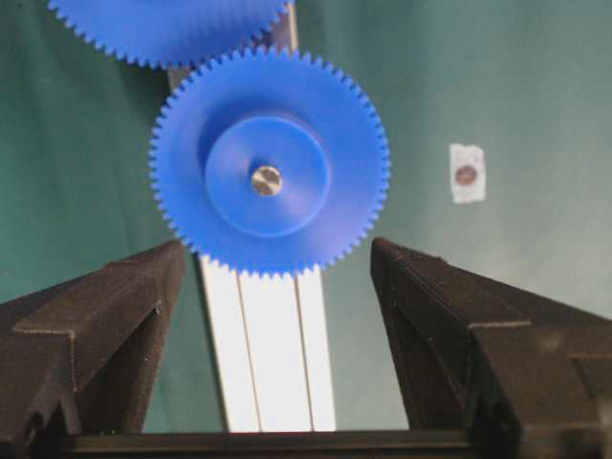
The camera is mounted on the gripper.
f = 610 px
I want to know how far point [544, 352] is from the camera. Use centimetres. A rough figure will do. About 9 cm
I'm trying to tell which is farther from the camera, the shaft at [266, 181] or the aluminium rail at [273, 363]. The aluminium rail
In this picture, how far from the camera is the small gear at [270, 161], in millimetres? About 212 mm
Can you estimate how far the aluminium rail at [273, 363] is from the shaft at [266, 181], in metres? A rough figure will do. About 0.18 m
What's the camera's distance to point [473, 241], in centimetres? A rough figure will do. About 35 cm
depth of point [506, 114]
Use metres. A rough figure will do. About 0.32 m
